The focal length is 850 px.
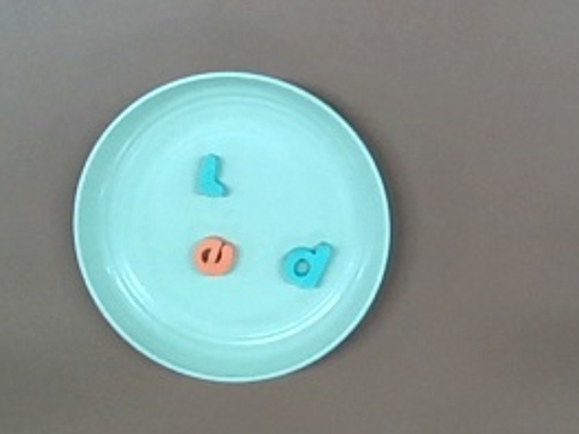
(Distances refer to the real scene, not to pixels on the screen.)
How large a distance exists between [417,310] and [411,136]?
0.378 ft

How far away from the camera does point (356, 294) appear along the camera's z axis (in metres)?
0.548

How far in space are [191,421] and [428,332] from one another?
0.173 metres

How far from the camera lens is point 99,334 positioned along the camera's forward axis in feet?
1.943

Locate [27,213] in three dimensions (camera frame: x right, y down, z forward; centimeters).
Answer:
(-17.2, -0.3, 58.2)

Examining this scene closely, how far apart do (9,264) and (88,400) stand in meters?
0.107

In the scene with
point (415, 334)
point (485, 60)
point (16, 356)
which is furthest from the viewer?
point (16, 356)

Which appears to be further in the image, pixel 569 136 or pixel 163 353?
pixel 163 353

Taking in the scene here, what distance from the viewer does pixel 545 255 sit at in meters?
0.545

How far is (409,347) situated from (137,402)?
18.9cm

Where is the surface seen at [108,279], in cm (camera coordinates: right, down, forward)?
(-11.6, 4.0, 56.7)

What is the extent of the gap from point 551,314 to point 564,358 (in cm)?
3.2

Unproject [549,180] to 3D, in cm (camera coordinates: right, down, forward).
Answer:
(16.8, -2.3, 53.5)

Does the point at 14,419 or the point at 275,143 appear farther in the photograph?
the point at 14,419

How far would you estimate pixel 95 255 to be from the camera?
0.561 meters

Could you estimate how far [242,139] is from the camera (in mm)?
549

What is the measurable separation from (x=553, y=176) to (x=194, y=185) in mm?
233

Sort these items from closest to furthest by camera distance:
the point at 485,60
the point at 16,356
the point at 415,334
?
the point at 485,60
the point at 415,334
the point at 16,356

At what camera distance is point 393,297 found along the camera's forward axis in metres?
0.563

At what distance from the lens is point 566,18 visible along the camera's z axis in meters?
0.514

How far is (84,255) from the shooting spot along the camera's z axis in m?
0.556

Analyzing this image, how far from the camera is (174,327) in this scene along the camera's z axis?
574 mm

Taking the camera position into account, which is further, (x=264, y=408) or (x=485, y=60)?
(x=264, y=408)
